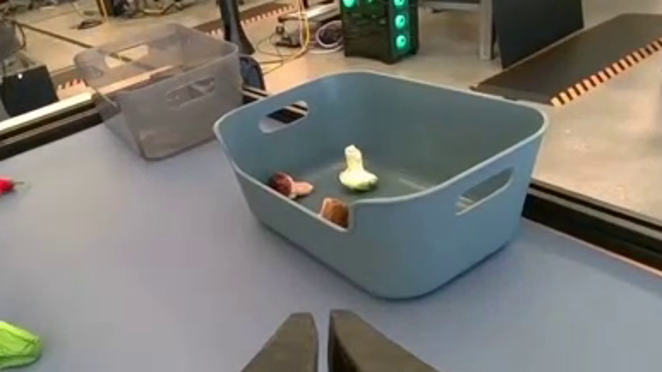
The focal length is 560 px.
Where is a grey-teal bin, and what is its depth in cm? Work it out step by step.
Position in the image: (446, 141)
Opposite edges: (224, 148), (520, 216)
Apparent span = √((520 - 224)² + (216 - 148)²) = 304 px
Physical span ≈ 21.4 cm
Distance from the camera = focal length · physical span / apparent span = 560 · 21.4 / 304 = 39.4 cm
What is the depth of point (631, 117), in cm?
261.6
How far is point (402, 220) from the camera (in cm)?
29.4
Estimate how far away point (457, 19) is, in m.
4.40
